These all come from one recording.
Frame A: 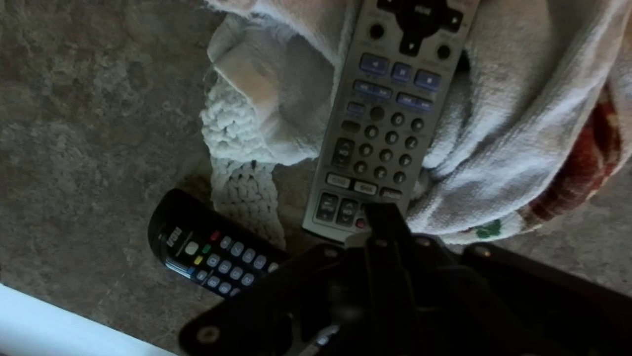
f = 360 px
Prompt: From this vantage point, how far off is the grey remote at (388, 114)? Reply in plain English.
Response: It's about 16.7 cm away.

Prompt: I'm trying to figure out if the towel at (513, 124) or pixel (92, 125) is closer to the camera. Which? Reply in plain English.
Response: Closer: the towel at (513, 124)

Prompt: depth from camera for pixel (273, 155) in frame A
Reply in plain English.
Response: That's 19.9 cm.

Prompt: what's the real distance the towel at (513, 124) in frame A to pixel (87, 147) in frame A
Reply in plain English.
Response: Best guess: 25.1 cm.

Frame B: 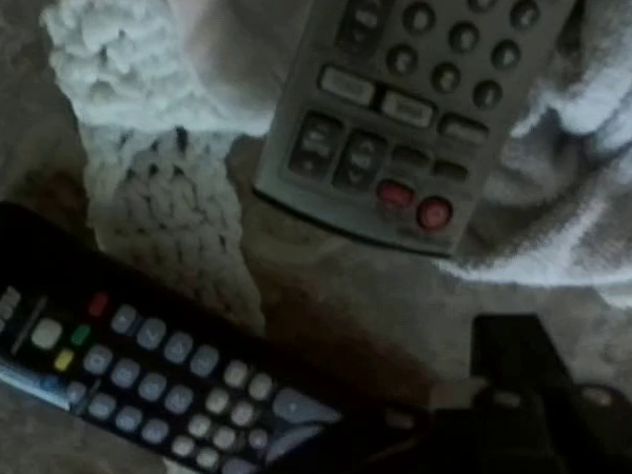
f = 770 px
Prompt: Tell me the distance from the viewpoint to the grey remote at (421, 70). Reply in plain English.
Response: Maybe 15.3 cm.

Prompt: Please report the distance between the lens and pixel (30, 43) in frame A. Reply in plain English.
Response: Pixel (30, 43) in frame A sits about 21.3 cm away.

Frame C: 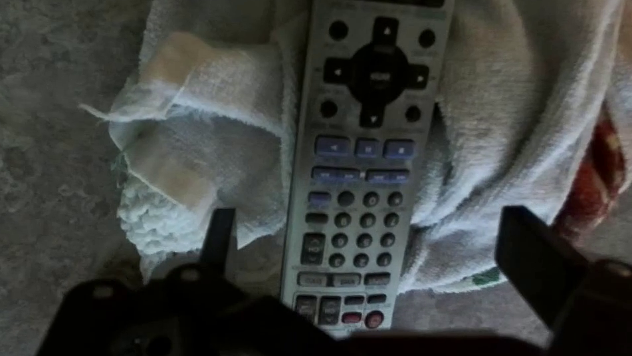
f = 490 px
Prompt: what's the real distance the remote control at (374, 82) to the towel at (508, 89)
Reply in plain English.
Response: About 5.2 cm, straight-line.

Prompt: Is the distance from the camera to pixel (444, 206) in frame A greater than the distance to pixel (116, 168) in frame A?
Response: no

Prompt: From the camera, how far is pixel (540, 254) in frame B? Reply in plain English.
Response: That's 18.9 cm.

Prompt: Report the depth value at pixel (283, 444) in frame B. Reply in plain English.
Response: 23.2 cm or so.

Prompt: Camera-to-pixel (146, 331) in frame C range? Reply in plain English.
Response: It's roughly 10.9 cm from the lens.

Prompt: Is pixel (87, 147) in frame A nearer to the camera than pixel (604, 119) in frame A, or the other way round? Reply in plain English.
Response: It's pixel (604, 119) in frame A.

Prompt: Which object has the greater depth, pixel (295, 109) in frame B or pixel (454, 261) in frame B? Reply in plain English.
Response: The more distant is pixel (454, 261) in frame B.

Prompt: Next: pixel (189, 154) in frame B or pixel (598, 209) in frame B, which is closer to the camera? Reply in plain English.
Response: Closer: pixel (598, 209) in frame B

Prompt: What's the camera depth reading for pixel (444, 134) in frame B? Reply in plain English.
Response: Close to 15.6 cm.

